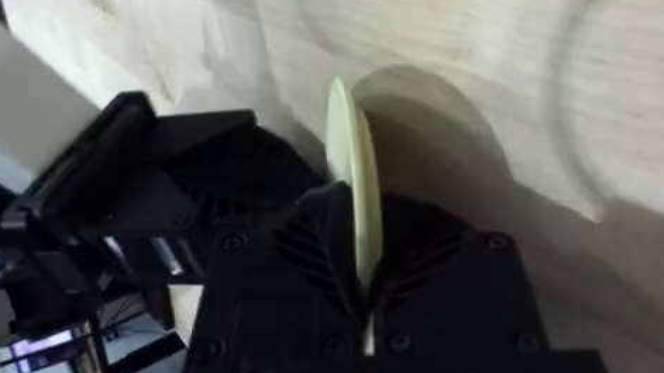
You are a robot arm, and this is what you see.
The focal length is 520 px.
camera proximity the spot at (179, 7) vs the spot at (551, 187): the spot at (551, 187)
the spot at (587, 289) distance from viewpoint: 165mm
camera range to the spot at (291, 0): 247mm
the spot at (277, 127) distance to camera: 294mm
the spot at (30, 224) depth (from camera): 221mm
the spot at (21, 87) z-depth: 245mm
point-to-point distance the spot at (291, 0)–the spot at (30, 224): 151mm
measured distance the spot at (179, 7) to the spot at (277, 127): 126mm
